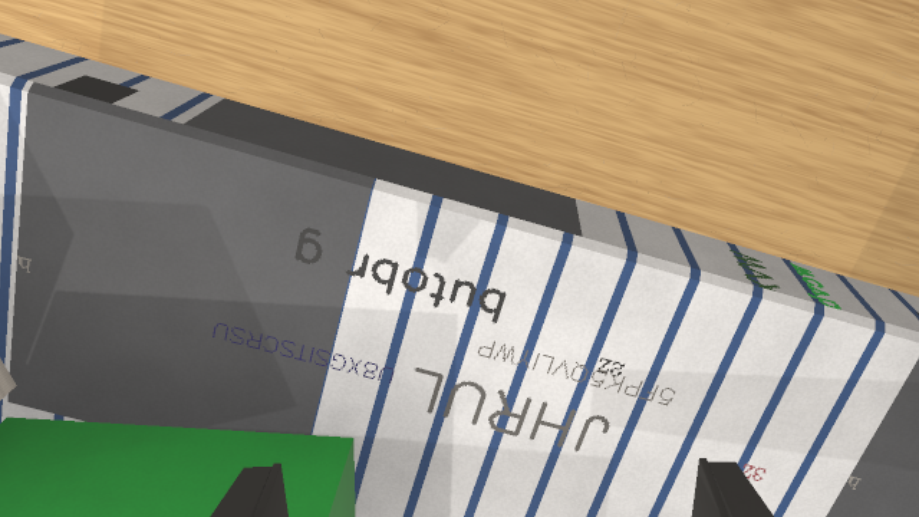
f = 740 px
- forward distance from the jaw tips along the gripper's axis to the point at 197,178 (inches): 1.8
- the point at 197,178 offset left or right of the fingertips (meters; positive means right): -0.069
